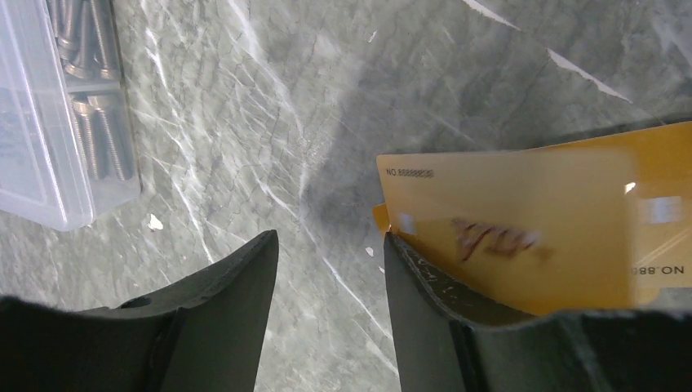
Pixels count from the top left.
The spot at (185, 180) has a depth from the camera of 0.189 metres.
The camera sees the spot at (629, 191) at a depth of 0.109 metres.
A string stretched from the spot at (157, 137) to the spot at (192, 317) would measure 0.149 metres.
